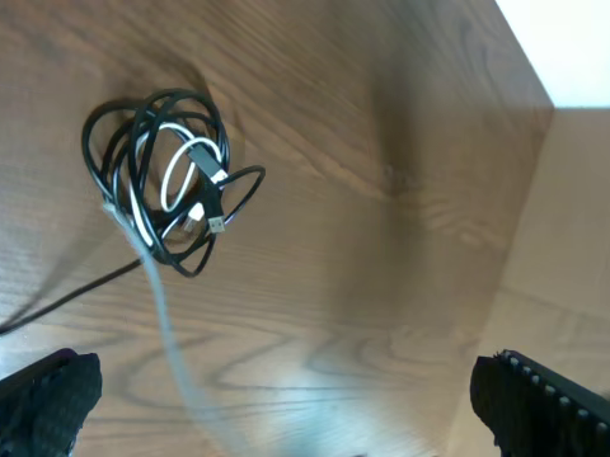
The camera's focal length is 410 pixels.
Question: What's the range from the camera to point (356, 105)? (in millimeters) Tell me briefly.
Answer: 459 mm.

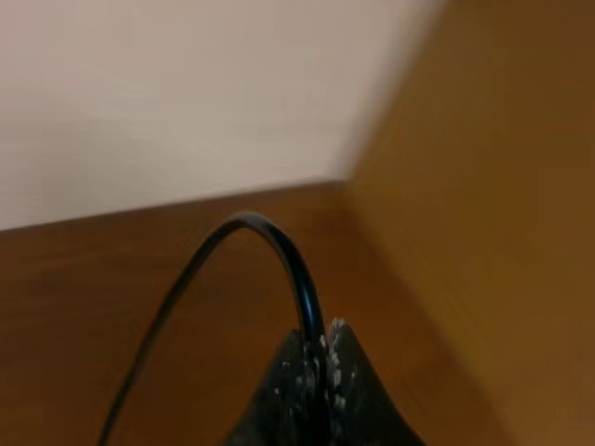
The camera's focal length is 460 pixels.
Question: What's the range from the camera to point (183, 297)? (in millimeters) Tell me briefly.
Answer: 562 mm.

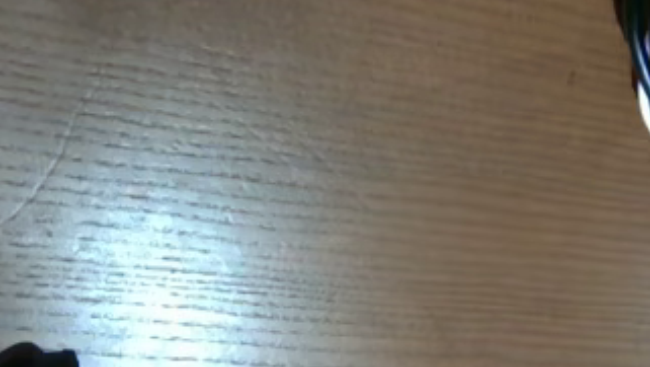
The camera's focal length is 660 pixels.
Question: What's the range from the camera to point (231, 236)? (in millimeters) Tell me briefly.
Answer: 192 mm.

